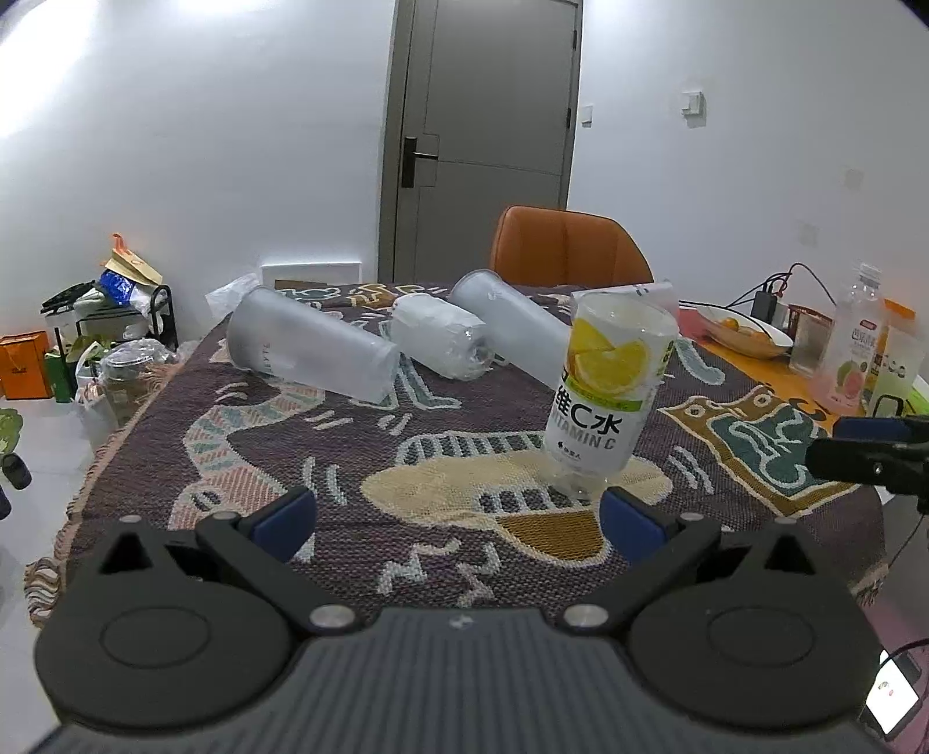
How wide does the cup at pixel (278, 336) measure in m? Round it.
0.07
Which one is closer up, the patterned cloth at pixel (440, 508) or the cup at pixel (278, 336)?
patterned cloth
